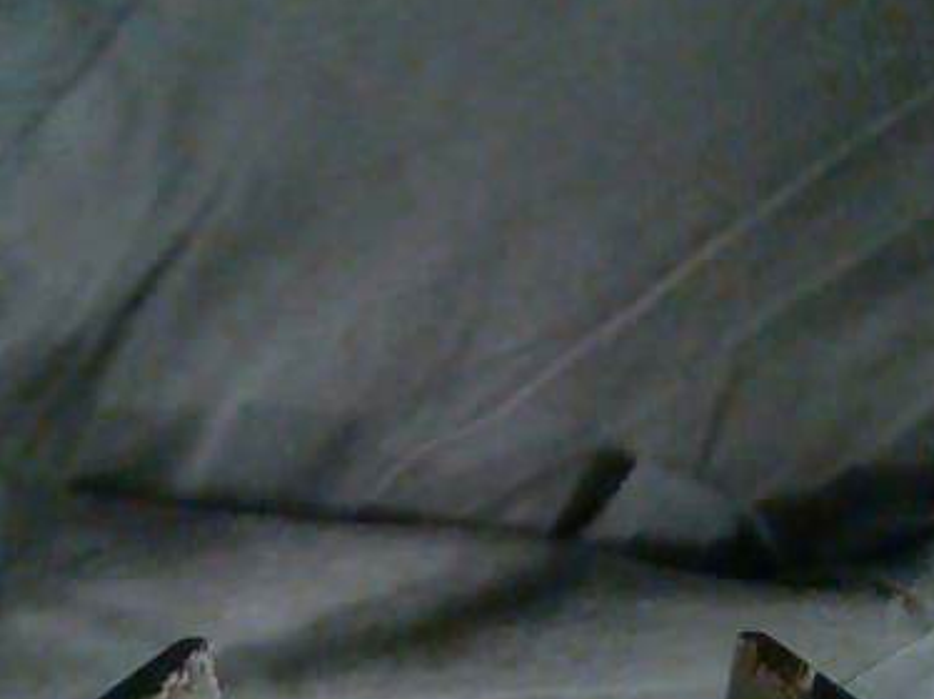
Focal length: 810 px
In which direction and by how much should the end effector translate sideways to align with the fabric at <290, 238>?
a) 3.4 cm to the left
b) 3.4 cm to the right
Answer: a)
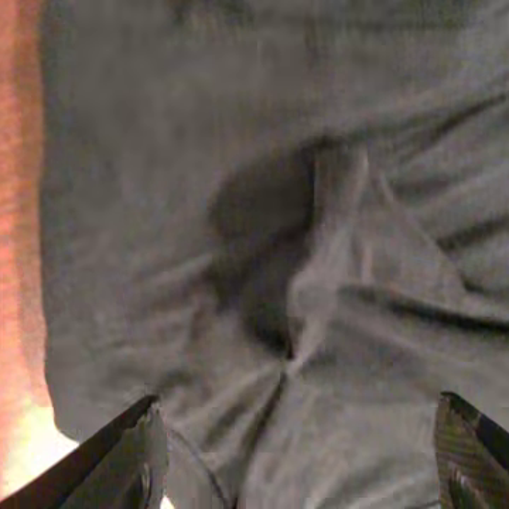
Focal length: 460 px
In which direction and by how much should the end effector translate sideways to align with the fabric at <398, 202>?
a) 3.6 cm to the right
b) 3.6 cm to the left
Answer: a)
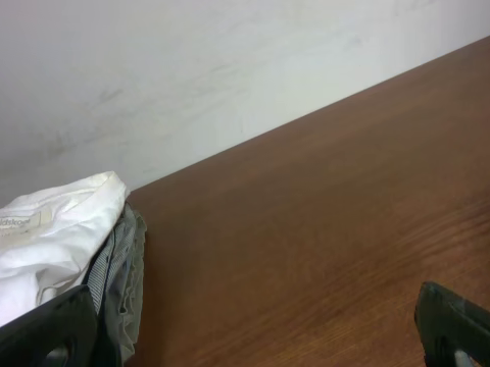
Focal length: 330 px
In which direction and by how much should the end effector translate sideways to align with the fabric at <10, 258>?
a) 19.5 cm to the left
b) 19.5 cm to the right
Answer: a)
